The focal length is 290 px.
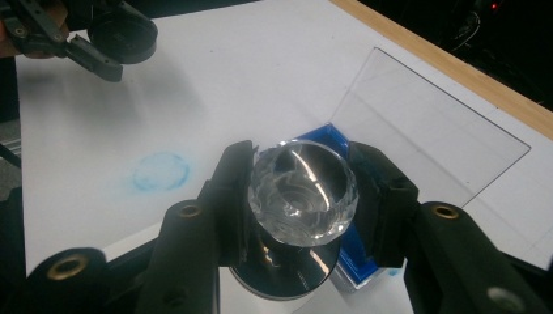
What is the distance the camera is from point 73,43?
0.22m

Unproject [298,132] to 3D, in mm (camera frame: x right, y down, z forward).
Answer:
(24, -25, 301)

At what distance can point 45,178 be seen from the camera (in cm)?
24.4

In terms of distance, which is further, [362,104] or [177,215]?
[362,104]

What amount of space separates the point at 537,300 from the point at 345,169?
5.3cm

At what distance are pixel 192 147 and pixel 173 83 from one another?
0.363 feet

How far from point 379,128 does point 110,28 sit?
0.832 feet

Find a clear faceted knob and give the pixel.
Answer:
(301, 192)

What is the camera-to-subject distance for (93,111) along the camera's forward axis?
0.987 ft

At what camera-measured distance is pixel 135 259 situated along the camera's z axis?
6.6 cm

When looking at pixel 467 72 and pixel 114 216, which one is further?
pixel 467 72

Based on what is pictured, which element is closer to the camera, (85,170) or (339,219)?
(339,219)

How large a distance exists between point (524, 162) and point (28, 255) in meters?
0.45

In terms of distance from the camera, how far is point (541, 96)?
4.648ft

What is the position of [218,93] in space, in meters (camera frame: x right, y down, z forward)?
(-0.068, -0.075, 0.335)

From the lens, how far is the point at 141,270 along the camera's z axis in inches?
2.56

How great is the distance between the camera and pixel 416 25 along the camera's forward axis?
4.521 ft

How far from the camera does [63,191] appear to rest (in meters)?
0.24
